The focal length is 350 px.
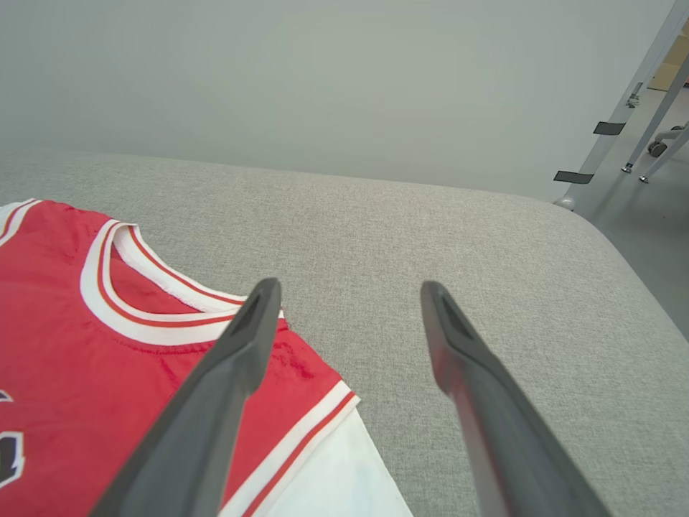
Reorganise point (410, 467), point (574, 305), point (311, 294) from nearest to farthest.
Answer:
point (410, 467) → point (311, 294) → point (574, 305)

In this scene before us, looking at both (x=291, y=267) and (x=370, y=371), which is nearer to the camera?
(x=370, y=371)

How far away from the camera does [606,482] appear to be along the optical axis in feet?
0.641

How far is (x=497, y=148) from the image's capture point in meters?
0.602

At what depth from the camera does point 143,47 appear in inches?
20.69

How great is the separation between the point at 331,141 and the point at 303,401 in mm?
504

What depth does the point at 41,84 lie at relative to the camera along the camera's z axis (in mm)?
573

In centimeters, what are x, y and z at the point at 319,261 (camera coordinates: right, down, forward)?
(-2.0, 0.3, 29.0)

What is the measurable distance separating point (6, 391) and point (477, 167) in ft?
2.163

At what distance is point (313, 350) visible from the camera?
222 mm

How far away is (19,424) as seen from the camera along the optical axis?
0.474 feet

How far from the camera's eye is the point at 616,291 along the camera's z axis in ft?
1.044

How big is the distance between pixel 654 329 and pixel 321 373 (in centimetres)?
28.4

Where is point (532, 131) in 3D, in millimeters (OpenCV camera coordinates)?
(310, -209, 579)

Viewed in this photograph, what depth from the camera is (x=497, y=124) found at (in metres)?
0.574

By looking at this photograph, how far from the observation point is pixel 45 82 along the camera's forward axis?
57.1 cm

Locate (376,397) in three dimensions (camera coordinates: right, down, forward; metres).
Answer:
(0.019, 0.084, 0.213)

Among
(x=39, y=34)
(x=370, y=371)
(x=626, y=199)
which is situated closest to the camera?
(x=370, y=371)

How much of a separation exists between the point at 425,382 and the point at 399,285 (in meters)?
0.081

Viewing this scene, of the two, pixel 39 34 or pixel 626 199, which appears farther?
pixel 626 199

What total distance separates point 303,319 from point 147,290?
11.0cm

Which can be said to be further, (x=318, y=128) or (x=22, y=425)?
(x=318, y=128)

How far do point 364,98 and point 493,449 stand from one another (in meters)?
0.575
